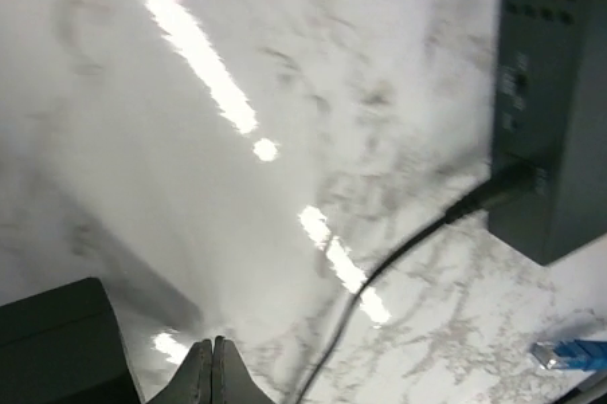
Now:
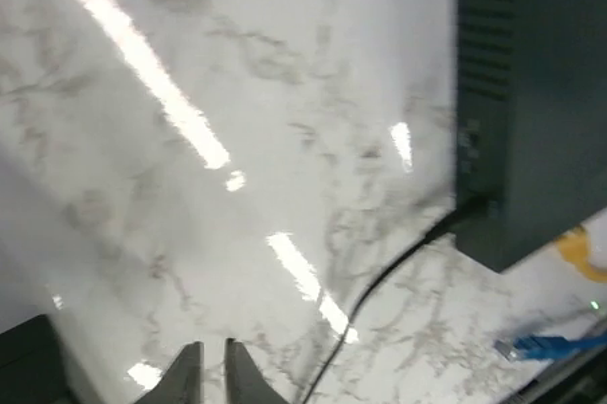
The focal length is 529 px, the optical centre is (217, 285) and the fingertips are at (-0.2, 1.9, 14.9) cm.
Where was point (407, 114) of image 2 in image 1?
[430, 45]
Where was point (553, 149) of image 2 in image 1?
out of view
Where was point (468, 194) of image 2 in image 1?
[507, 159]
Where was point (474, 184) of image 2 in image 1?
[517, 146]
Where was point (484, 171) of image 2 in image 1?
[531, 127]
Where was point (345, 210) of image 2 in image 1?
[341, 174]
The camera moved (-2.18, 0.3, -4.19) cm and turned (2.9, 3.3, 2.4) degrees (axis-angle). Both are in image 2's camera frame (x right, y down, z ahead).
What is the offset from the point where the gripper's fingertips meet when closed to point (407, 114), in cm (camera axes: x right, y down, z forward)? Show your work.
In image 1: (430, 45)
Lens distortion: small
With the camera's turn undone = (430, 45) rotated by (-2.9, -3.3, -2.4) degrees = (382, 73)
Shift in y = 73 - 114 = -41 px
Pixels from centre = 73 - 285 = -212 px
Depth = (focal length × move down - pixels from centre × move ahead) / shift = (529 × 0.3 - (-212) × (-4.19)) / (-41) = (158.7 - 888.28) / (-41) = -729.58 / (-41) = 17.8 cm
Right of the camera = (x - centre x) × depth / focal length = (407 - 217) × 17.8 / 529 = 6.4 cm
Down from the camera = (y - centre y) × depth / focal length = (114 - 285) × 17.8 / 529 = -5.8 cm
Offset = (right, down, depth) - fingertips = (6.4, -5.8, 17.8) - (-0.2, 1.9, 14.9) = (6.6, -7.7, 2.9) cm
Between the fingers? no
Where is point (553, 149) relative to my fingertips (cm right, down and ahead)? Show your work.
In image 1: out of view, so can't triangulate
Depth by eye ≈ 18.2 cm
Right of the camera ≈ 11.7 cm
Down from the camera ≈ -4.8 cm
Offset = (right, down, depth) - fingertips = (11.7, -4.8, 18.2) - (-0.2, 1.9, 14.9) = (11.9, -6.7, 3.3) cm
Between the fingers? no
